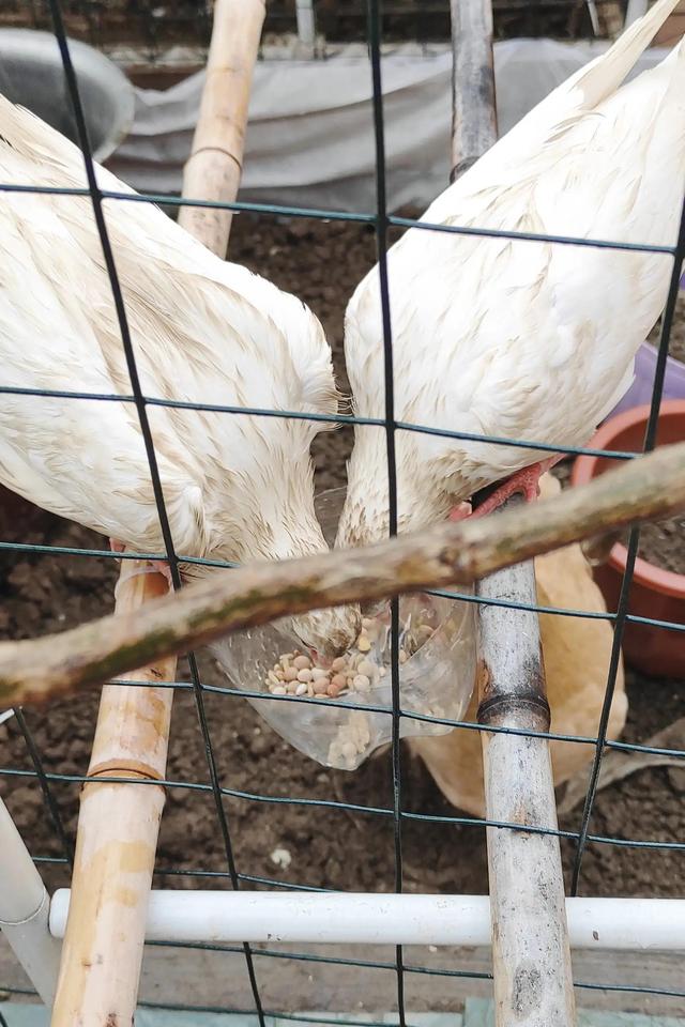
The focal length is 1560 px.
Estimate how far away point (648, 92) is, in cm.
74.6
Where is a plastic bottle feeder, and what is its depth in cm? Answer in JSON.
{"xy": [373, 703], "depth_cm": 71.9}
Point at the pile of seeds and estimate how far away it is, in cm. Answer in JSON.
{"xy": [344, 667], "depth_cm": 72.6}
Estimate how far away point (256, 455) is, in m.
0.735
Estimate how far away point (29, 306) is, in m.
0.685
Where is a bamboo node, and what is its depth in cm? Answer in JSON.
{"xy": [124, 769], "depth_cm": 59.6}
